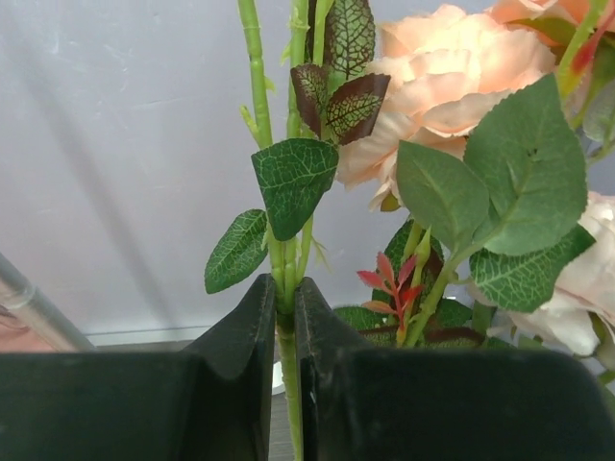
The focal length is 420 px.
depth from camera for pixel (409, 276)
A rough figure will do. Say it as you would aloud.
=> one hundred sixty-six millimetres
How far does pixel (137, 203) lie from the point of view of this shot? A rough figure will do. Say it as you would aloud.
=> four hundred twenty-one millimetres
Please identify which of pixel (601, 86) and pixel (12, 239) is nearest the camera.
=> pixel (601, 86)
